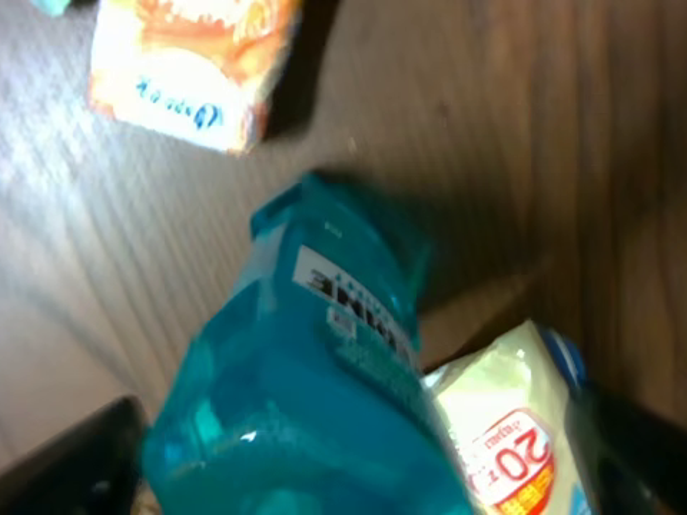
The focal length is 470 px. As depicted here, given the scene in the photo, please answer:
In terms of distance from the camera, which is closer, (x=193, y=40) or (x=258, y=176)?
(x=193, y=40)

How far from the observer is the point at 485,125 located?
0.565ft

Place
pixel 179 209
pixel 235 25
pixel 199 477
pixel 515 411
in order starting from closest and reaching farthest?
pixel 199 477, pixel 235 25, pixel 515 411, pixel 179 209

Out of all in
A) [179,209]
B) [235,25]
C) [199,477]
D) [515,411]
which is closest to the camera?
[199,477]

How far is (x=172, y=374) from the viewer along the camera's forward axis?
0.210 m

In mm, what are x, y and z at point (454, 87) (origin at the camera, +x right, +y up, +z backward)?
(40, 61, -167)

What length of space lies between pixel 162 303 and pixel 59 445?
131 millimetres

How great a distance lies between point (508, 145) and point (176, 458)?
0.154 m

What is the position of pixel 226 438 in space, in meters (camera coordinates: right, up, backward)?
(-0.018, -0.028, -0.071)

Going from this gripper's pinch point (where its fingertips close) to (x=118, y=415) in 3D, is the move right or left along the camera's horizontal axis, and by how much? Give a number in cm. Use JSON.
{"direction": "left", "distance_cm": 3.9}

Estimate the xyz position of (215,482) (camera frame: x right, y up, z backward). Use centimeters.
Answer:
(-2.0, -3.5, -7.2)

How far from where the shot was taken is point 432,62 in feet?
0.538

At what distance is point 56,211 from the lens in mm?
182

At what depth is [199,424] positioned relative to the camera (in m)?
0.072

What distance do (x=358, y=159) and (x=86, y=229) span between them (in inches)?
4.41

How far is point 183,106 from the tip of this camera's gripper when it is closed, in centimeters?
10.2

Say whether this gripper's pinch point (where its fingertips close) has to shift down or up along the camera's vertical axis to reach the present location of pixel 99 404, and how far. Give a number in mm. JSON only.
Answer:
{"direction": "down", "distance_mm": 34}

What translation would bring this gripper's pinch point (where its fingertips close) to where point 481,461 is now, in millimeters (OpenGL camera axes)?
(49, -37, -67)

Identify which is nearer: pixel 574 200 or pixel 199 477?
pixel 199 477

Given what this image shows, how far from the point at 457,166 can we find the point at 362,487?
0.434 feet

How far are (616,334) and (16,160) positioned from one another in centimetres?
25.7

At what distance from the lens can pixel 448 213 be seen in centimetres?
18.4

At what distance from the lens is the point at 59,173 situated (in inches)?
6.97

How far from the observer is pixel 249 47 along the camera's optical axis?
0.446ft

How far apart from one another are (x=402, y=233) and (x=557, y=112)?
0.073 metres

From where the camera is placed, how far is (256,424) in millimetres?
71

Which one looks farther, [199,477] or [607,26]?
[607,26]
